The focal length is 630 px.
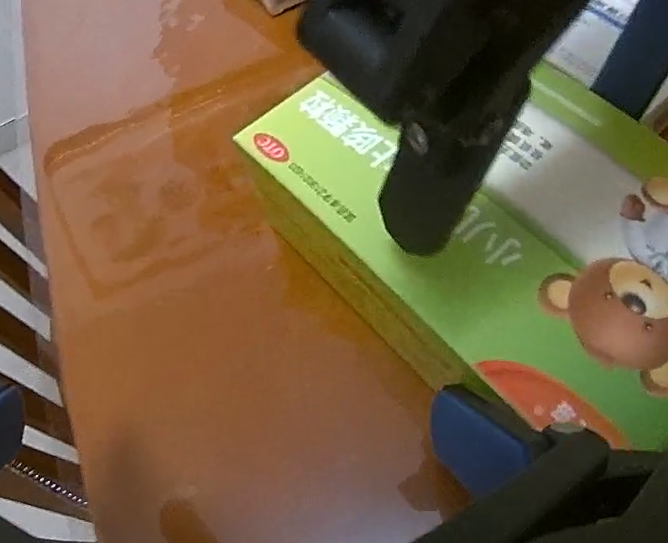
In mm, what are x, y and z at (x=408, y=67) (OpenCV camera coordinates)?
(9, -24, 72)

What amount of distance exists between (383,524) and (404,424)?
3.0 centimetres

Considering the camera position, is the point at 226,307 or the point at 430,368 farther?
the point at 226,307

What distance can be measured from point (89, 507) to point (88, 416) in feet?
0.10

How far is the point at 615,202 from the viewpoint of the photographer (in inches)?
5.62

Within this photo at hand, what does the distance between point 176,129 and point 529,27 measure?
0.20 m

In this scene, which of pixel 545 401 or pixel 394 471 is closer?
pixel 545 401

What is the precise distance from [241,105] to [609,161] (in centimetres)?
15.9

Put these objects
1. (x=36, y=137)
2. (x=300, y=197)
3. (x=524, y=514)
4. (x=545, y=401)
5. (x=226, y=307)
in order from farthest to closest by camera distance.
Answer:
(x=36, y=137) → (x=226, y=307) → (x=300, y=197) → (x=545, y=401) → (x=524, y=514)

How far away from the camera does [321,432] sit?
0.593ft

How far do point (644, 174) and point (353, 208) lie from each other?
0.08 metres

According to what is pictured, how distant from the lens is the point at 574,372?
0.411 feet

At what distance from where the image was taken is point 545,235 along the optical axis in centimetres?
14.2

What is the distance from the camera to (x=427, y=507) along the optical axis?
16.5 centimetres

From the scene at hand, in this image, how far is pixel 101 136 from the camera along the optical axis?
0.26m

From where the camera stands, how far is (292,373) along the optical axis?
7.53 inches

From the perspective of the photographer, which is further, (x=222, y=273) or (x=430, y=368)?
(x=222, y=273)

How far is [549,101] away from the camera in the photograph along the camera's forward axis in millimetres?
161

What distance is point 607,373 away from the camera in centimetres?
12.4

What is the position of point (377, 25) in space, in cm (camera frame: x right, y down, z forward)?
(0.6, -3.0, 7.4)

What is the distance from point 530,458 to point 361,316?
0.10 m

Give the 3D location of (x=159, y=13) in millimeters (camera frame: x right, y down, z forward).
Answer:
(-91, -138, 308)

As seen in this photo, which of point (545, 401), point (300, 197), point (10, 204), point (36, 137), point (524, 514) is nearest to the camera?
point (524, 514)
